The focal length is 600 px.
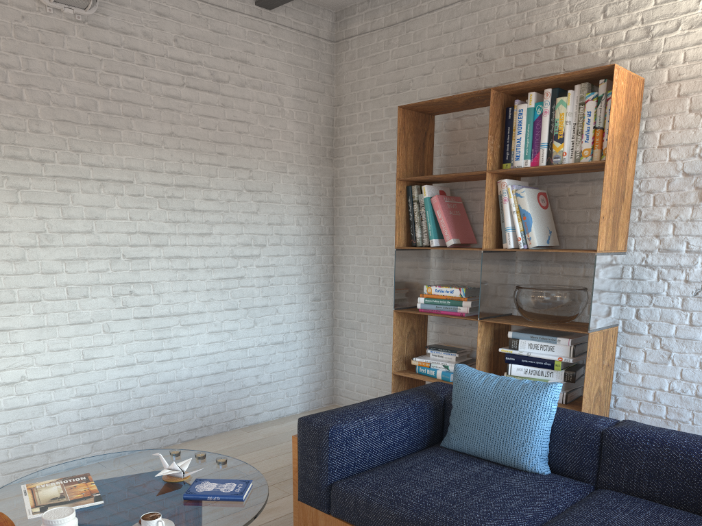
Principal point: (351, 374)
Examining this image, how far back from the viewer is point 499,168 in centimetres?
336

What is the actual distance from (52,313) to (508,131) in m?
2.74

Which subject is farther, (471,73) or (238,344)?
(238,344)

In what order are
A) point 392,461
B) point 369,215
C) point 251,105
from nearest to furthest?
point 392,461 < point 251,105 < point 369,215

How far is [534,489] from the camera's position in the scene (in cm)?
238

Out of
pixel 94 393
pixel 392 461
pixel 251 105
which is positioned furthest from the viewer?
pixel 251 105

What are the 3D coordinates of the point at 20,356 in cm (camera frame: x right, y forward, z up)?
(-183, 331, 10)

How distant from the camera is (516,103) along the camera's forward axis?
319 centimetres

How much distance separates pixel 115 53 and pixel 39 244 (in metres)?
1.18

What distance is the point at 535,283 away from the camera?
3.64 m

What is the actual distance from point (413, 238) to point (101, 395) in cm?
219

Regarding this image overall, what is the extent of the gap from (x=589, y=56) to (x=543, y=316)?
1.42 m

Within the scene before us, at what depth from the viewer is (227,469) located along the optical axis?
8.44 ft

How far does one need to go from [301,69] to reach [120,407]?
2714mm

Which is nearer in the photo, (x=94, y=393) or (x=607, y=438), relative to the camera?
(x=607, y=438)

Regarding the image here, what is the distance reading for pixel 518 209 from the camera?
328 centimetres

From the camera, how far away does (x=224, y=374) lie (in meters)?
4.28

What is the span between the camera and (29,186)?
3.21 m

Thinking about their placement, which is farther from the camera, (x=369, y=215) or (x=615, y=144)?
(x=369, y=215)

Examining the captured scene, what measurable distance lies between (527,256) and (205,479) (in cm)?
237

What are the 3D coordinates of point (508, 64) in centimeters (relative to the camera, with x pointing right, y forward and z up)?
(93, 355, 184)

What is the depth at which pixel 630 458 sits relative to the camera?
237 cm

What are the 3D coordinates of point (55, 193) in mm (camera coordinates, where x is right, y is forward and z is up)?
(-1632, 3305, 1001)
